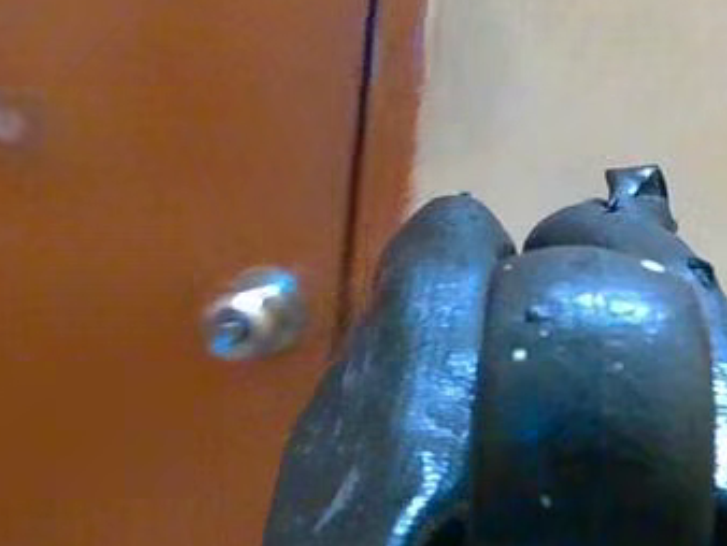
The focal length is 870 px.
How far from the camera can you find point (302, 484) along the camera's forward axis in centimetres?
6.4

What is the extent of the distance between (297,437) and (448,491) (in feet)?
0.051

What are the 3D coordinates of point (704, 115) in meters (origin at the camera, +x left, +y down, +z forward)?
(-0.208, -0.096, 0.509)

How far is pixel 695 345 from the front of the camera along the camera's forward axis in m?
0.060

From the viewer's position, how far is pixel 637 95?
0.516m

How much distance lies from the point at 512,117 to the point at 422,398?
493 millimetres

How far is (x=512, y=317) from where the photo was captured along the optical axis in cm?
6.3

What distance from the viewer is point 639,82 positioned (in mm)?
514

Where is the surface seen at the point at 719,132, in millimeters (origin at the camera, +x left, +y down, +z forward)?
(-218, -85, 509)

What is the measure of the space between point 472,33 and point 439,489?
50.5 centimetres

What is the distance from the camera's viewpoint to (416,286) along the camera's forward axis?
0.072 meters

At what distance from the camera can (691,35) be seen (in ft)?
1.647

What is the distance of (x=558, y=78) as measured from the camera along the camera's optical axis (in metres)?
0.525

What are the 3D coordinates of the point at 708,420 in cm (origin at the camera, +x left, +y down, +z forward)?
(-2.3, 1.0, 5.8)

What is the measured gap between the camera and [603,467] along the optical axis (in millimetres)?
57

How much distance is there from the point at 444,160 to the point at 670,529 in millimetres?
503

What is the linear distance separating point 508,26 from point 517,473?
0.504m
